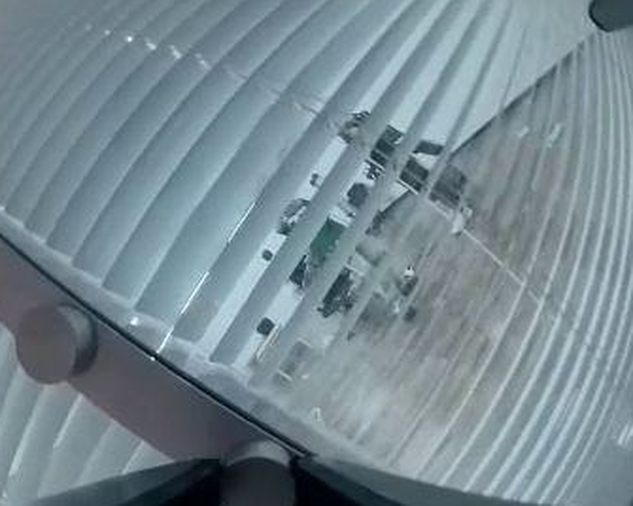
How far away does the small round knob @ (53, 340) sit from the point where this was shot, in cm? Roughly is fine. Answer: 8
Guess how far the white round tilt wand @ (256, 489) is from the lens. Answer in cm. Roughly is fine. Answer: 7
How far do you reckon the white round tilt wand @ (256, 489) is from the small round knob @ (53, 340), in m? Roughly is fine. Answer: 0.10
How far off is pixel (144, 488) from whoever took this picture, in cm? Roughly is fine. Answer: 5
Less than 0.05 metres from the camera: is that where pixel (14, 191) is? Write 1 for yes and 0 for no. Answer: 0
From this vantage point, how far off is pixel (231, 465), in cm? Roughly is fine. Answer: 8
